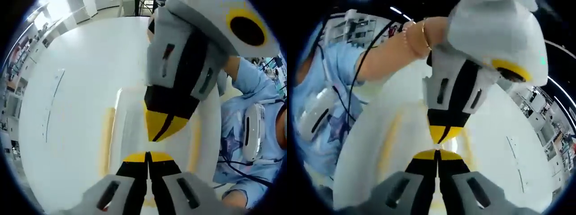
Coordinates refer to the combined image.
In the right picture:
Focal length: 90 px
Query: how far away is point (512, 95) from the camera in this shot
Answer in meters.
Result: 2.164 meters
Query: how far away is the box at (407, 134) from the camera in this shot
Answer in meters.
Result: 0.223 meters
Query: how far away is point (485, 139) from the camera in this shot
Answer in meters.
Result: 0.286 meters
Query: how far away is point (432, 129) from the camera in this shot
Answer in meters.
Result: 0.113 meters
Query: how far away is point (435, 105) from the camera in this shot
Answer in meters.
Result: 0.096 meters
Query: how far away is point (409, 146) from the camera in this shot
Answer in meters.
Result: 0.201 meters
